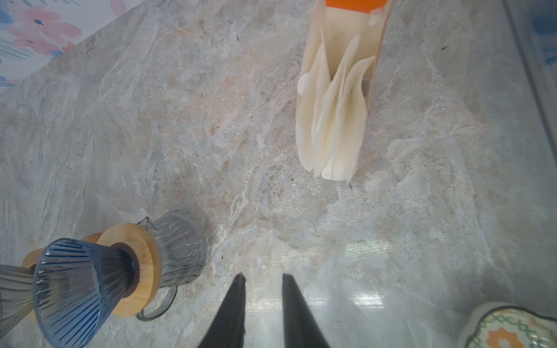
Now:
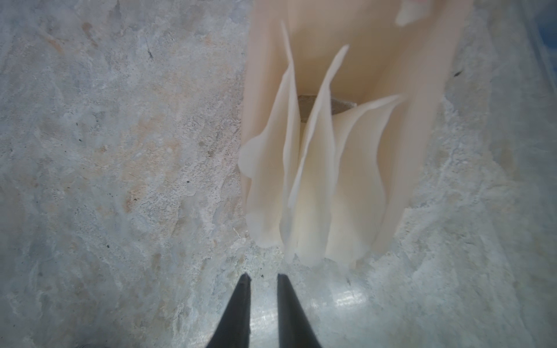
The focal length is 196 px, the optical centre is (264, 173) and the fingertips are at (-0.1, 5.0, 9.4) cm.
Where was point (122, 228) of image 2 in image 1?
[207, 144]
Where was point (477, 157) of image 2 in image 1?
[453, 105]
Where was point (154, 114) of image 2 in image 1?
[235, 74]
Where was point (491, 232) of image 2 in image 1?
[459, 158]
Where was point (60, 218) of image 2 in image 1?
[171, 137]
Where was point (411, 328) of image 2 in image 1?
[392, 222]
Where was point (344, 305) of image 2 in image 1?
[346, 202]
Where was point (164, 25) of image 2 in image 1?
[248, 20]
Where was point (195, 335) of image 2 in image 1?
[244, 215]
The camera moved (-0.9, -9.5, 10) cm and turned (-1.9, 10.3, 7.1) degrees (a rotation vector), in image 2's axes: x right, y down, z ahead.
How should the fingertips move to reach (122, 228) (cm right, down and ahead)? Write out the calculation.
Same point in image 1: (207, 144)
Lens distortion: small, but non-square pixels can throw off triangulation
Depth: about 20.7 cm
Right of the camera: about -14.9 cm
Down from the camera: about 5.4 cm
Offset = (right, down, depth) - fingertips = (-14.9, 5.4, 20.7) - (-0.1, 5.0, 9.4) = (-14.8, 0.4, 11.3) cm
Would the fingertips close on that exact spot? no
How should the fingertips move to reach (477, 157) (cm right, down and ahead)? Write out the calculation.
Same point in image 1: (453, 105)
Lens distortion: small
Corrected for the turn = (453, 105) rotated by (1.9, -10.3, -7.1) degrees = (388, 89)
Disparity in x = 388 - 477 = -89 px
Pixels from centre = 388 - 264 = 124 px
Depth = (focal length * move right - pixels from centre * move ahead) / disparity = (196 * (-0.9) - 124 * 10) / (-89) = (-176.4 - 1240) / (-89) = -1416.4 / (-89) = 15.9 cm
Right of the camera = (x - centre x) * depth / focal length = (477 - 264) * 15.9 / 196 = 17.3 cm
Down from the camera = (y - centre y) * depth / focal length = (157 - 173) * 15.9 / 196 = -1.3 cm
Offset = (right, down, depth) - fingertips = (17.3, -1.3, 15.9) - (-0.1, 5.0, 9.4) = (17.4, -6.3, 6.5) cm
Would the fingertips close on that exact spot? no
